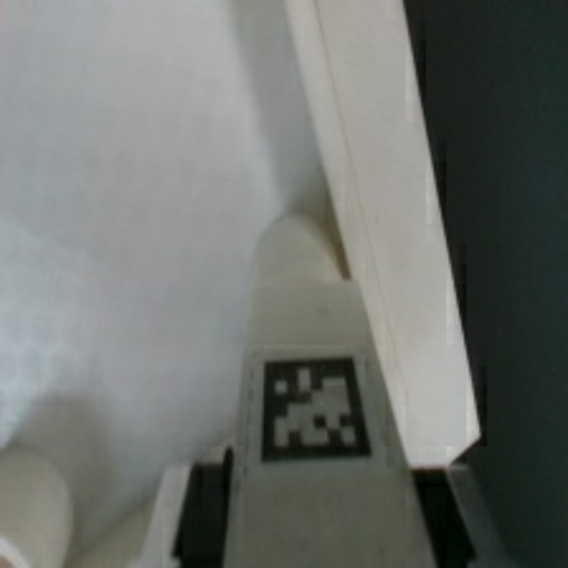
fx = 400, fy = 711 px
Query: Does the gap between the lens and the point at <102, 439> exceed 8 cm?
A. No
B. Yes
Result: B. Yes
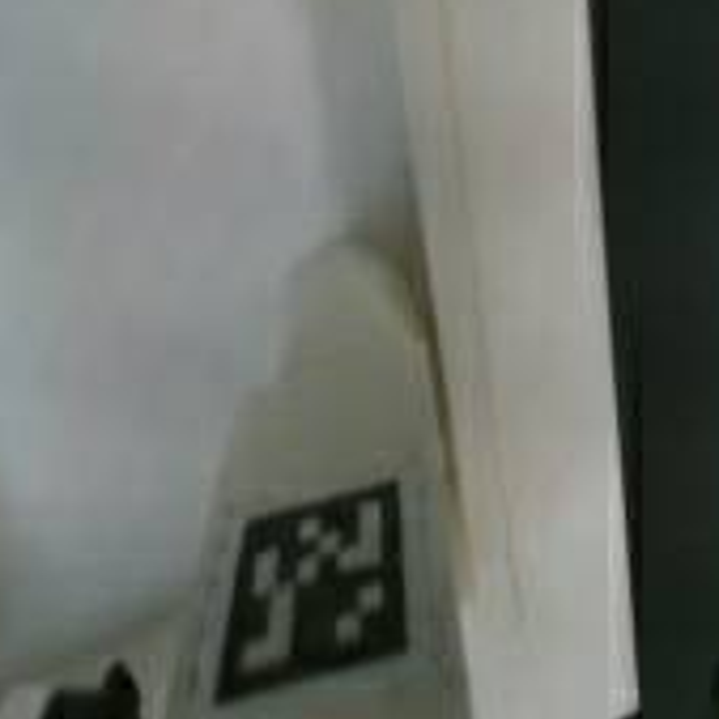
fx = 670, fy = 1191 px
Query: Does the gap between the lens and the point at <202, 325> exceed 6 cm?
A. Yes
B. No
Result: A. Yes
